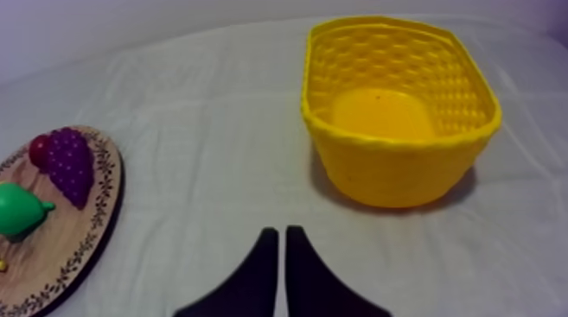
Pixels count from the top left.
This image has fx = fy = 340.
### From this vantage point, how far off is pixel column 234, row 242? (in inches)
11.5 inches.

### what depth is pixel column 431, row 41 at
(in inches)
13.9 inches.

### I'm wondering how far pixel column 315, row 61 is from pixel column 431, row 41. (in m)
0.145 meters.

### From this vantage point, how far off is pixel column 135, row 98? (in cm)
45.4 centimeters.

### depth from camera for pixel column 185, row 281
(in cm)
26.7 centimeters.

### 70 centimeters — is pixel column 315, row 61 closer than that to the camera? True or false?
True.

